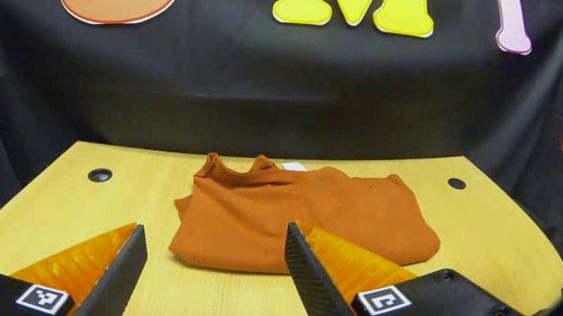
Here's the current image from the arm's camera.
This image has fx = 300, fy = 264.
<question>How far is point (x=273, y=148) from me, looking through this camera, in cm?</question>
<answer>approximately 68.0 cm</answer>
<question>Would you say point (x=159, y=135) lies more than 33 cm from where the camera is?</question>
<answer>yep</answer>
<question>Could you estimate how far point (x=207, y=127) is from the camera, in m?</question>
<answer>approximately 0.630 m</answer>
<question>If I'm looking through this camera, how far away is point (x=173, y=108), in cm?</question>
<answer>approximately 58.6 cm</answer>
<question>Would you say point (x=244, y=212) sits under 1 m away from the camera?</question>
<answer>yep</answer>
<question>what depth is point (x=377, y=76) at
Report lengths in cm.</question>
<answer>approximately 58.6 cm</answer>
